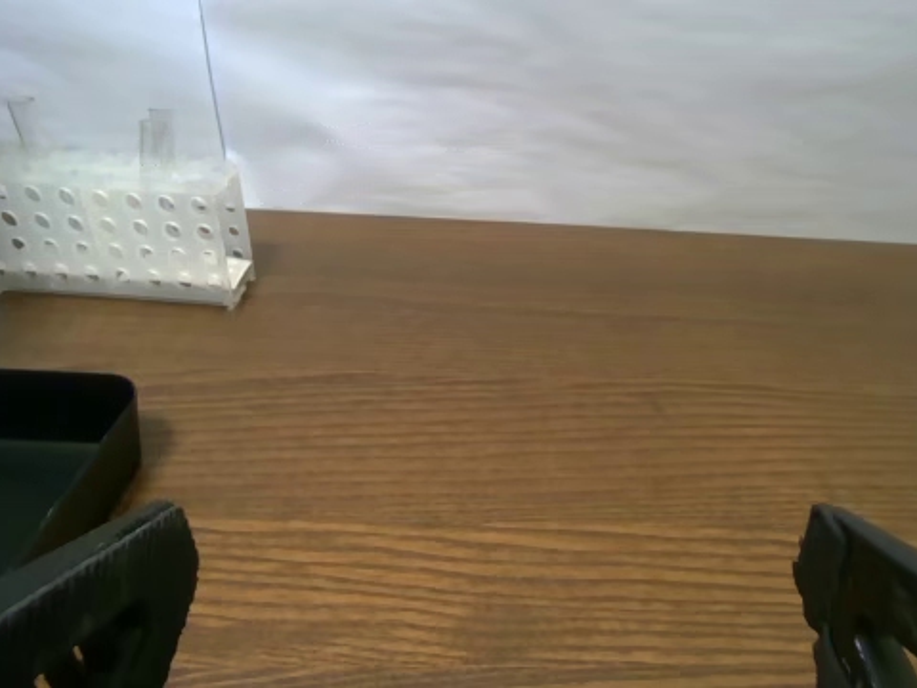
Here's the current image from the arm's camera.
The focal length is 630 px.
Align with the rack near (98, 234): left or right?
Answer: left
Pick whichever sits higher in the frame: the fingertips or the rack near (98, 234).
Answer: the rack near (98, 234)
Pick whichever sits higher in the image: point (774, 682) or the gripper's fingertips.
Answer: the gripper's fingertips
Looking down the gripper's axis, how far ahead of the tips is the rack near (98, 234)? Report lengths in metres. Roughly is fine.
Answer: 0.33 metres
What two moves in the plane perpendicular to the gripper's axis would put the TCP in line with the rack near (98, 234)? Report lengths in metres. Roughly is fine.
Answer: 0.28 metres left, 0.06 metres down
